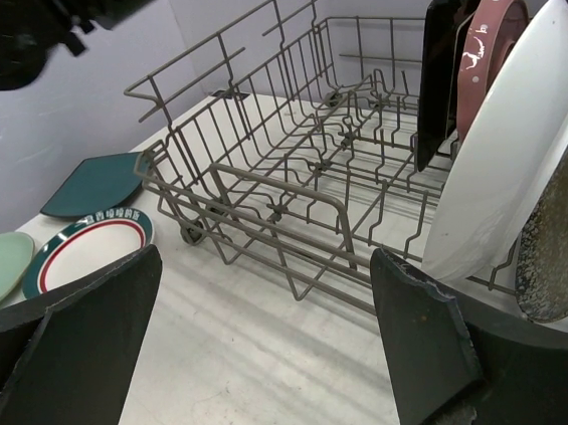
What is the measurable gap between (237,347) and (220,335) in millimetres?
28

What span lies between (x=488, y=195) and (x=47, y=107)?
79.1cm

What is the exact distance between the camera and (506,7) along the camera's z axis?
407 millimetres

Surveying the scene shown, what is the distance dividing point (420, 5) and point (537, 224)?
377mm

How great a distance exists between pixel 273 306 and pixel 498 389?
40.9cm

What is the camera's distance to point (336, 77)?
0.76 metres

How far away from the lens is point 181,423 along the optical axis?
384mm

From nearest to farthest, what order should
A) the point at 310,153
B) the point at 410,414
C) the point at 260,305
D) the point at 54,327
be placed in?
1. the point at 54,327
2. the point at 410,414
3. the point at 260,305
4. the point at 310,153

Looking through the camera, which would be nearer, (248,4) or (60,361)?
(60,361)

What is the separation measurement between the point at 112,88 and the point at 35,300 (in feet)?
2.75

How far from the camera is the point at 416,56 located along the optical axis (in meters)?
0.64

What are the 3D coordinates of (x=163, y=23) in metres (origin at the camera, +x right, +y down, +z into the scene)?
(-0.271, -0.424, 0.876)

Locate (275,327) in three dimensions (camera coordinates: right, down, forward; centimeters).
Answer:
(-0.9, 12.9, 44.3)

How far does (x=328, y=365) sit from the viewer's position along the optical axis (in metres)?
0.40

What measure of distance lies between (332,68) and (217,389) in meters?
0.59

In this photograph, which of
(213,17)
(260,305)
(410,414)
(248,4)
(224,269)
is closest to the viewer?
(410,414)

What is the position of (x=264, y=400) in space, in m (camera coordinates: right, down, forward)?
(-0.019, 0.184, 0.383)

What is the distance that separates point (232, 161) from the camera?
72.3 cm

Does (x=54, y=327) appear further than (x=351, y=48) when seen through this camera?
No

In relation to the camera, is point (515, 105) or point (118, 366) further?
point (515, 105)

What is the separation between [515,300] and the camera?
0.38 metres

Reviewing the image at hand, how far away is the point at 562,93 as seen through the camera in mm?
184

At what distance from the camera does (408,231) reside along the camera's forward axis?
493 millimetres
